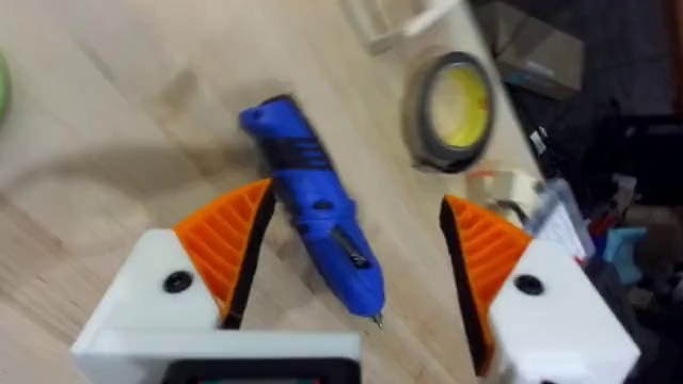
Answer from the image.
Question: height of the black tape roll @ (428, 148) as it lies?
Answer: 2.6 cm

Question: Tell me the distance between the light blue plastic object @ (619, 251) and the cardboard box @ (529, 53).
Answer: 96.1 cm

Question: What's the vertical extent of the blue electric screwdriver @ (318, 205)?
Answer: 4.3 cm

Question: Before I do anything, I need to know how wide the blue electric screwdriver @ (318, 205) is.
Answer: 4.8 cm

